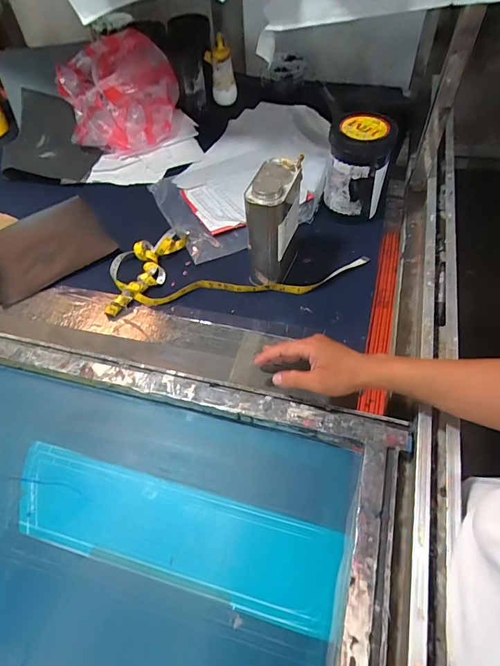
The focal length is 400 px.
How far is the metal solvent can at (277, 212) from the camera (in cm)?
64.5
